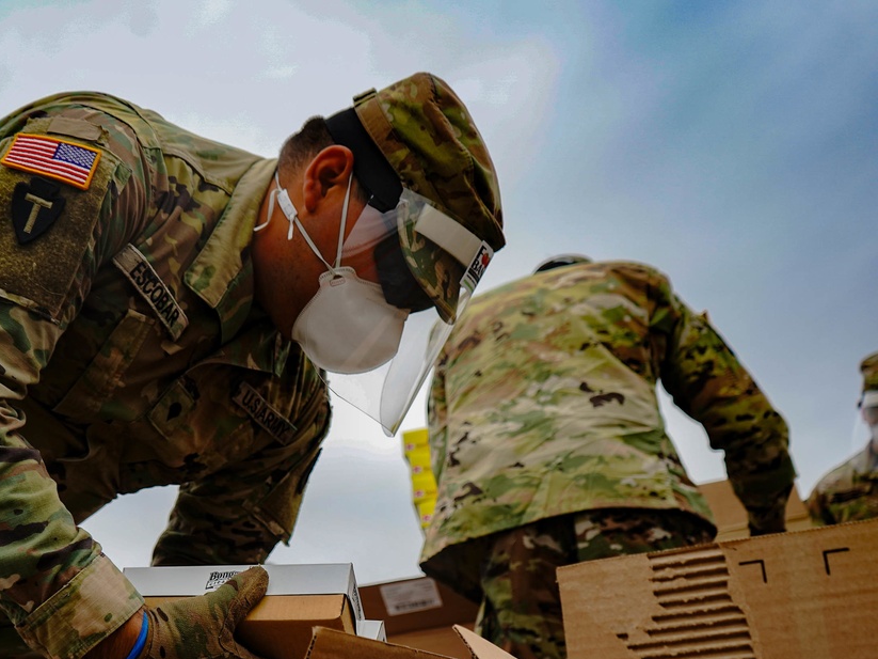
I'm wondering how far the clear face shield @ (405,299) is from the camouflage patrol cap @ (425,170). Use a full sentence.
The vector from the camouflage patrol cap @ (425,170) to the clear face shield @ (405,299) has a length of 14 centimetres.

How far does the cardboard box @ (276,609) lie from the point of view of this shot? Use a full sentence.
The z-distance from the camera to the cardboard box @ (276,609) is 139 centimetres.

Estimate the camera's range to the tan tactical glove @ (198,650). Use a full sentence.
The picture puts the tan tactical glove @ (198,650) at a depth of 133 centimetres.

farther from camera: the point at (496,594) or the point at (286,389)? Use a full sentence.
As for the point at (496,594) and the point at (286,389), the farther away is the point at (496,594).

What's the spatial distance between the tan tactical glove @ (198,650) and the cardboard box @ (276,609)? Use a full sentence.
Measured point to point, the tan tactical glove @ (198,650) and the cardboard box @ (276,609) are 9 centimetres apart.

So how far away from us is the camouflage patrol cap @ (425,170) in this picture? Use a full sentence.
The distance between the lens and the camouflage patrol cap @ (425,170) is 166 centimetres.

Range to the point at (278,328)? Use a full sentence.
The point at (278,328) appears at a camera distance of 169 centimetres.

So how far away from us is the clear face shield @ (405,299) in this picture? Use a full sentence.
The distance between the lens and the clear face shield @ (405,299) is 169 centimetres.

